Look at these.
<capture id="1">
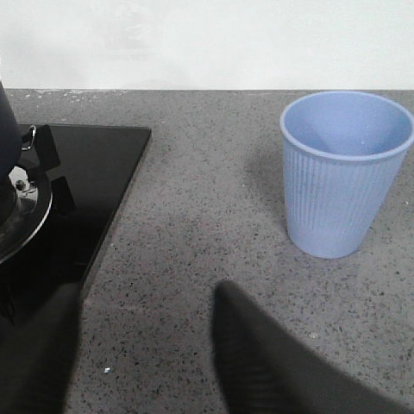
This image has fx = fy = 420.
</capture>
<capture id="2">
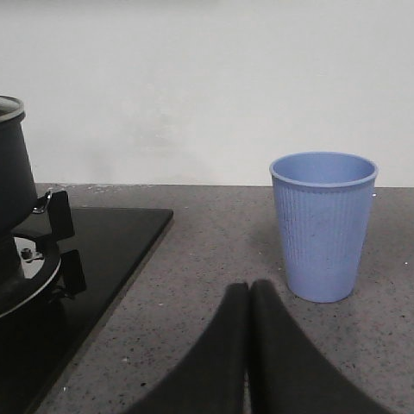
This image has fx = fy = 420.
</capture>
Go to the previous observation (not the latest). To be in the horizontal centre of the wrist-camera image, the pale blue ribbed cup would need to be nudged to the left.
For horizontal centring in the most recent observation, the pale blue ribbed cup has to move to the left.
